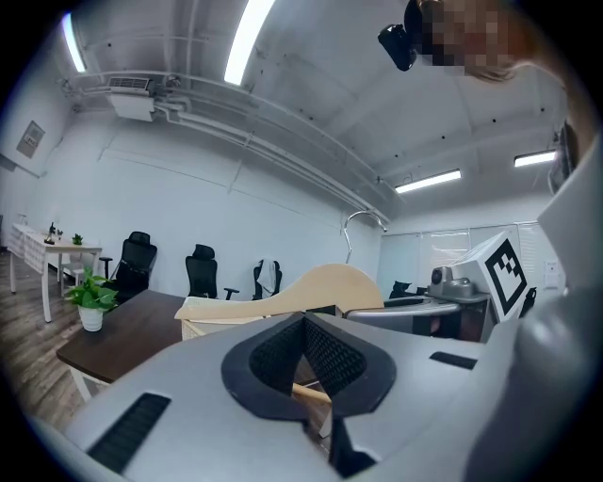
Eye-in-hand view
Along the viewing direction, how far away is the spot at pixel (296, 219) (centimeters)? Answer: Somewhere near 267.4 cm.
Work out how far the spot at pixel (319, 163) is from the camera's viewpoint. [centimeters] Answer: It's about 285.4 cm away.
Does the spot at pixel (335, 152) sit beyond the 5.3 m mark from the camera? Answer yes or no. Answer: no
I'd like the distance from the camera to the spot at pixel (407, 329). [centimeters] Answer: It's 9.1 cm away.
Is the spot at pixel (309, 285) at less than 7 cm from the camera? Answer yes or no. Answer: no
